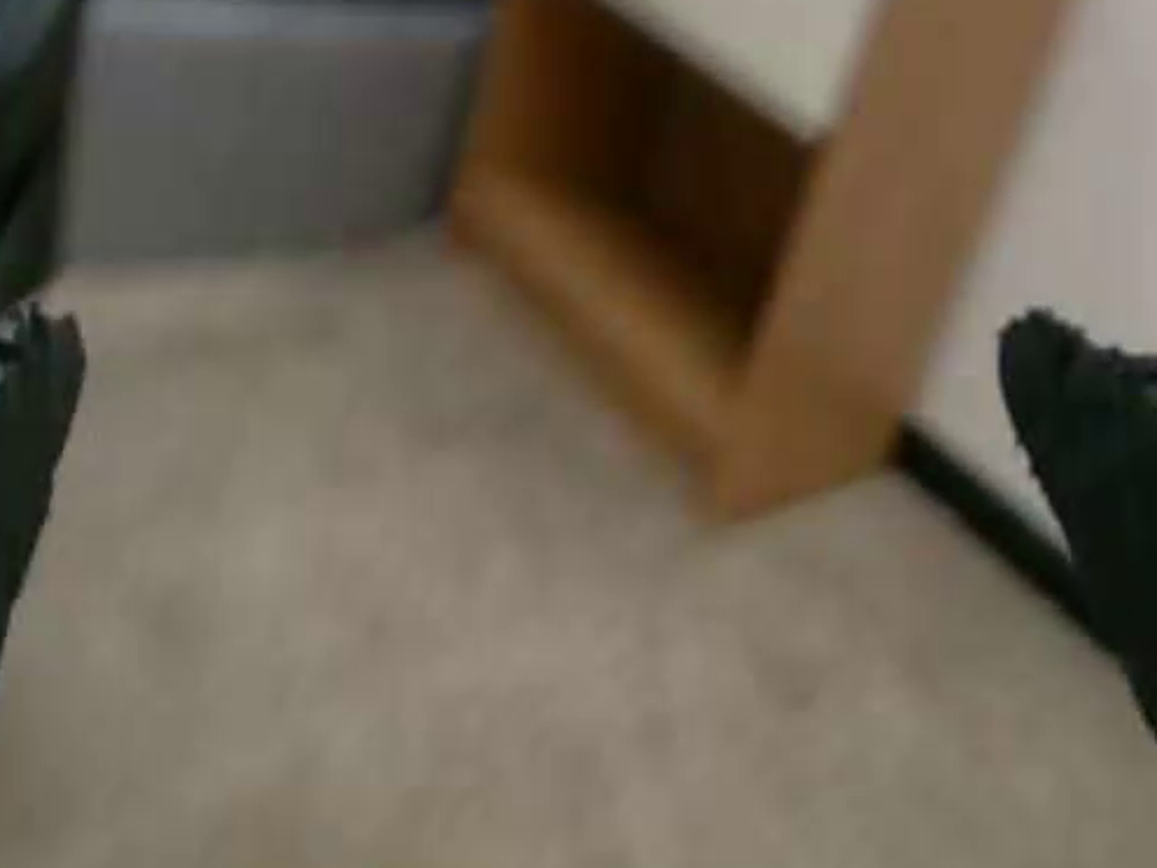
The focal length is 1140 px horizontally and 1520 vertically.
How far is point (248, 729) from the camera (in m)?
0.676
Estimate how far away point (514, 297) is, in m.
1.160
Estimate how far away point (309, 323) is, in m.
1.017
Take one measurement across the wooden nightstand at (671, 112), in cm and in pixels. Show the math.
True span ≈ 48.7 cm
Opposite edges: (491, 40), (976, 234)
Apparent span = √((976 − 491)² + (234 − 40)²) = 522 px
